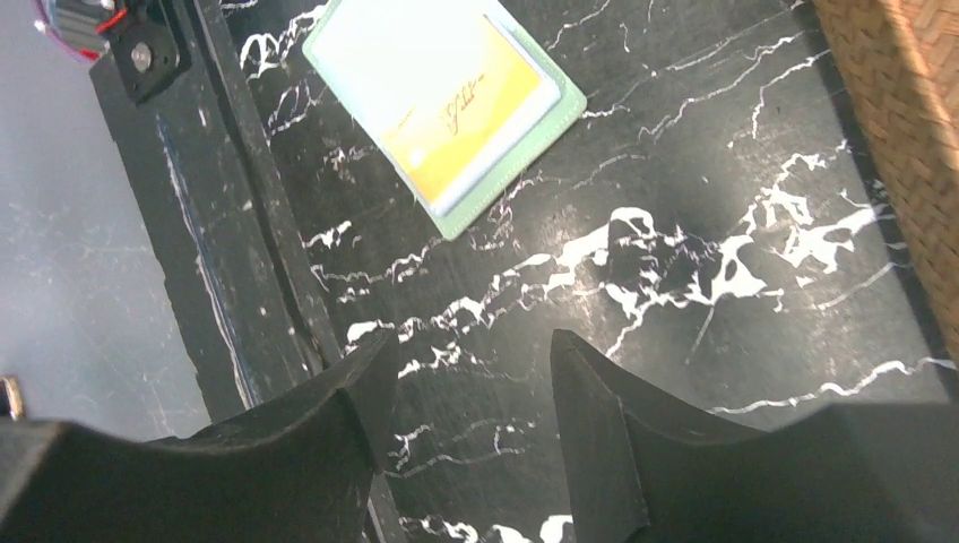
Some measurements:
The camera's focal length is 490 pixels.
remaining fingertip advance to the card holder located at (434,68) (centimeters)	17
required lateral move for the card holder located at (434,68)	left
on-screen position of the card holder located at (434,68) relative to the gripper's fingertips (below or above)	above
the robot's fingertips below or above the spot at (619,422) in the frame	above
